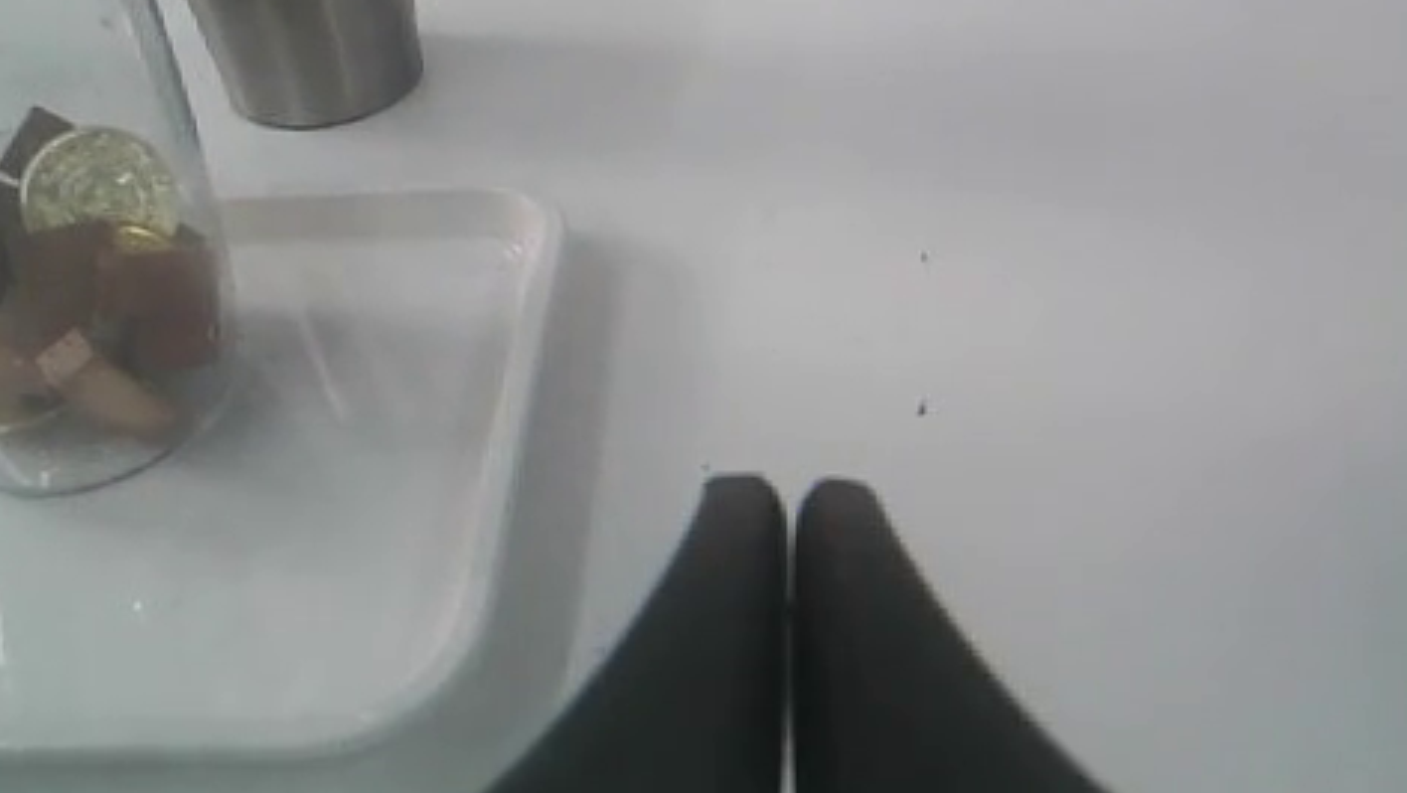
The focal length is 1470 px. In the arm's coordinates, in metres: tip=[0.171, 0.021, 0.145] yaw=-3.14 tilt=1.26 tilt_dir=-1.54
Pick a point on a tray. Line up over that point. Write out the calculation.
Tray: at (272, 594)
Going straight down, the gripper lands: below the image
Gap right in the image ≈ -0.119 m
Gap up in the image ≈ 0.130 m
Image right, in the arm's axes = (cos(yaw), sin(yaw)) = (cos(-3.14), sin(-3.14)) = (-1.000, -0.002)
Image up, in the arm's axes = (-sin(yaw), cos(yaw)) = (0.002, -1.000)
Move = gap right × image right + gap up × image up = -0.119 × (-1.000, -0.002) + 0.130 × (0.002, -1.000) = (0.119, -0.130) m
Goal = tip + move = (0.171, 0.021) + (0.119, -0.130) = (0.290, -0.109) m
Distance to move = √(0.119² + (-0.130)²) = 0.176 m
Lined up before moving (within 0.02 m)? 0.176 ≥ 0.02, so no
